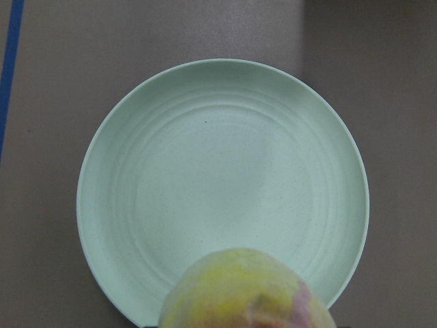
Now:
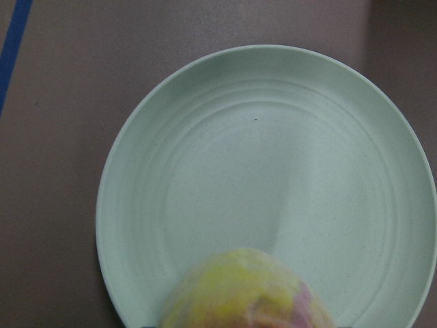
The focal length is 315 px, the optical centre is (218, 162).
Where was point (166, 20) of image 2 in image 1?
[122, 47]
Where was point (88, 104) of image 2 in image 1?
[66, 125]
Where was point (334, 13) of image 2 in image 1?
[270, 16]
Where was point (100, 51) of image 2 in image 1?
[71, 81]
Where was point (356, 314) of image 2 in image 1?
[305, 277]
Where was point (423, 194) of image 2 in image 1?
[356, 169]
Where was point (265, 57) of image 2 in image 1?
[203, 68]
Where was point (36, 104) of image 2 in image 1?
[26, 131]
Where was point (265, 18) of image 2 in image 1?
[207, 32]
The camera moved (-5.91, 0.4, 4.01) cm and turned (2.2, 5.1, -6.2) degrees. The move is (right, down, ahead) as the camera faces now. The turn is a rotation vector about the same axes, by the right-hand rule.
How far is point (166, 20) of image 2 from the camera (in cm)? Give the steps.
Match in image 1: (122, 47)
Lens distortion: small
Corrected for the turn = (122, 47) rotated by (-2.2, -5.1, 6.2) degrees = (105, 46)
Parallax in x = 105 - 166 = -61 px
Pixels from centre = 105 - 218 = -113 px
Depth = (focal length * move right - pixels from centre * move ahead) / parallax = (315 * (-5.91) - (-113) * 4.01) / (-61) = (-1861.65 - (-453.13)) / (-61) = -1408.52 / (-61) = 23.1 cm
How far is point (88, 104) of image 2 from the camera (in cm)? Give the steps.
Match in image 1: (66, 125)
Lens distortion: small
Corrected for the turn = (66, 125) rotated by (-2.2, -5.1, 6.2) degrees = (35, 117)
Parallax in x = 35 - 88 = -53 px
Pixels from centre = 35 - 218 = -183 px
Depth = (focal length * move right - pixels from centre * move ahead) / parallax = (315 * (-5.91) - (-183) * 4.01) / (-53) = (-1861.65 - (-733.83)) / (-53) = -1127.82 / (-53) = 21.3 cm
